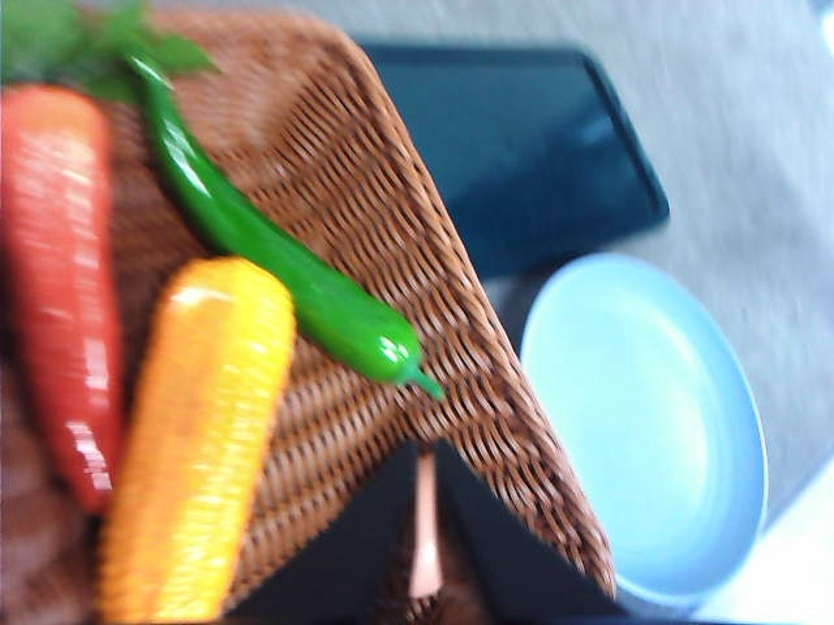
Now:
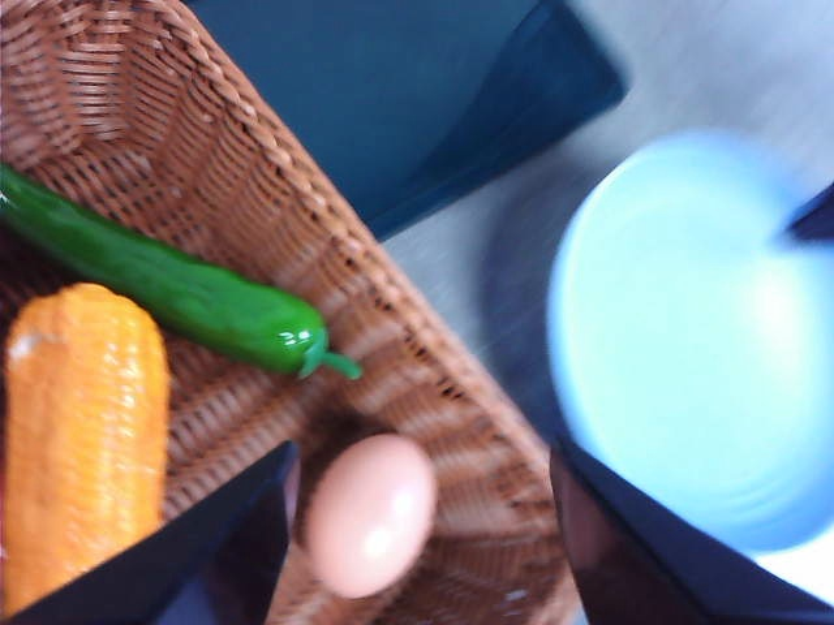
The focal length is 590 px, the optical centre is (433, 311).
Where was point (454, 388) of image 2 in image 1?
[524, 425]
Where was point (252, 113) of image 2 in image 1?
[407, 158]
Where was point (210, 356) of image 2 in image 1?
[310, 350]
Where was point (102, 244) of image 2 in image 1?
[257, 230]
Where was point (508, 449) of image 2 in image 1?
[556, 493]
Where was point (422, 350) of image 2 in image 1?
[502, 386]
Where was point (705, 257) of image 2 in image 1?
[711, 376]
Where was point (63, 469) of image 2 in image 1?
[211, 408]
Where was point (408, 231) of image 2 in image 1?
hidden
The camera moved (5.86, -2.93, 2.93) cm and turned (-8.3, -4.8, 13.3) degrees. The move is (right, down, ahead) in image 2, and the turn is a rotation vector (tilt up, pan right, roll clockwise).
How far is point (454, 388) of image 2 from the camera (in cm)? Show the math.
Match in image 1: (524, 425)
Lens distortion: small
Corrected for the turn = (524, 425) rotated by (8.3, 4.8, -13.3) degrees = (587, 310)
Disparity in x = 587 - 454 = 133 px
Pixels from centre = 587 - 433 = 154 px
Depth = (focal length · move right - pixels from centre · move ahead) / disparity = (590 · 5.86 - 154 · 2.93) / 133 = (3457.4 - 451.22) / 133 = 3006.18 / 133 = 22.6 cm
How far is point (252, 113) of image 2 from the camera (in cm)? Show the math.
Match in image 1: (407, 158)
Lens distortion: small
Corrected for the turn = (407, 158) rotated by (8.3, 4.8, -13.3) degrees = (410, 69)
Disparity in x = 410 - 252 = 158 px
Pixels from centre = 410 - 433 = -23 px
Depth = (focal length · move right - pixels from centre · move ahead) / disparity = (590 · 5.86 - (-23) · 2.93) / 158 = (3457.4 - (-67.39)) / 158 = 3524.79 / 158 = 22.3 cm
